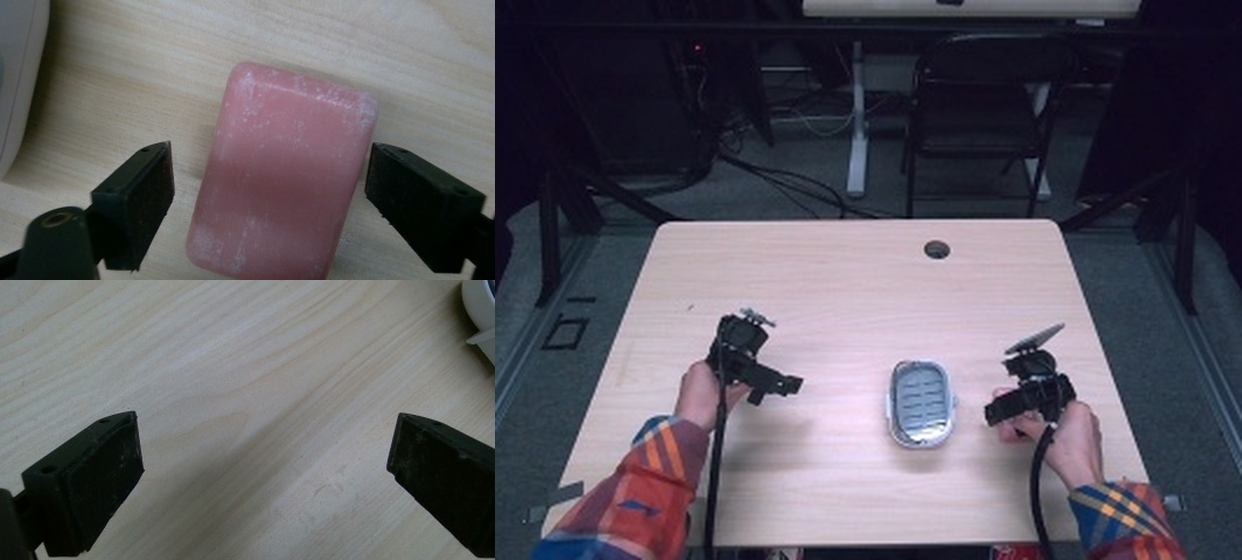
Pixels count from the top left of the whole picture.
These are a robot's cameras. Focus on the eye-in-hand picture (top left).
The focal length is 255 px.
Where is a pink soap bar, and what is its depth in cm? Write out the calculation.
Location: (280, 175)
Edge pixels: (208, 160), (351, 197)
Apparent size = √((351 − 208)² + (197 − 160)²) = 148 px
True size ≈ 5.0 cm
Distance = focal length × true size ÷ apparent size = 255 × 5.0 ÷ 148 = 8.6 cm
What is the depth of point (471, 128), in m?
0.106
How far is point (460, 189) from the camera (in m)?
0.062
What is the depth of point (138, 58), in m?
0.116
